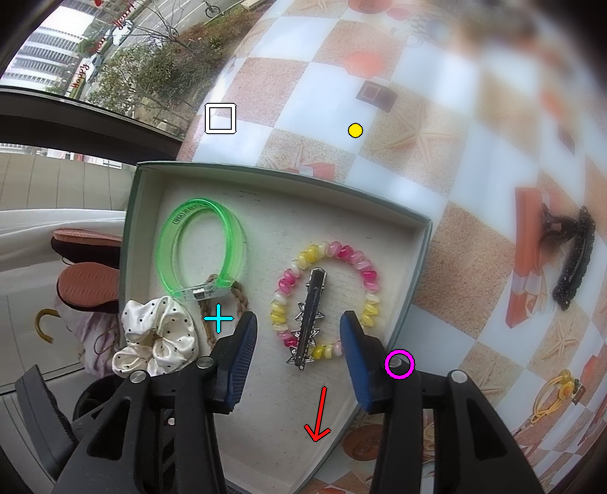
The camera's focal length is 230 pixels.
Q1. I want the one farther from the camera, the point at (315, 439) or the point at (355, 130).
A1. the point at (315, 439)

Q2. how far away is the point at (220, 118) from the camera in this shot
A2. ~161mm

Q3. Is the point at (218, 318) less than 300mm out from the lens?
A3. yes

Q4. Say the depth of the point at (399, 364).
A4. ~73mm

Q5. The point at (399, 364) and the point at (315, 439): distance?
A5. ~137mm

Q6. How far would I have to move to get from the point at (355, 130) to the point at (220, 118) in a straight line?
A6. ~111mm

